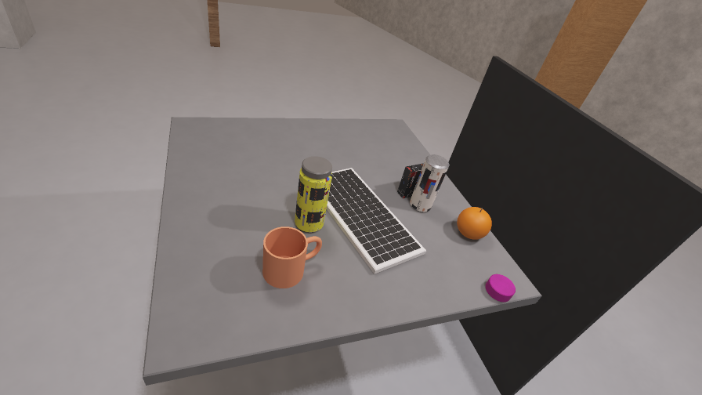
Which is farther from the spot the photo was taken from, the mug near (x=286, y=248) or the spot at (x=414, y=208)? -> spot at (x=414, y=208)
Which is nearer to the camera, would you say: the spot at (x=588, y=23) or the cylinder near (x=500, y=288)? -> cylinder near (x=500, y=288)
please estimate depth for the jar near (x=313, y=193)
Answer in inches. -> 26.3
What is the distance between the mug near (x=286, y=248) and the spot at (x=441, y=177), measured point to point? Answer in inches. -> 14.5
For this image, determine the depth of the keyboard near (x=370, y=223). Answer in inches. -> 30.2
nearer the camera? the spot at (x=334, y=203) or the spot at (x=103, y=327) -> spot at (x=334, y=203)
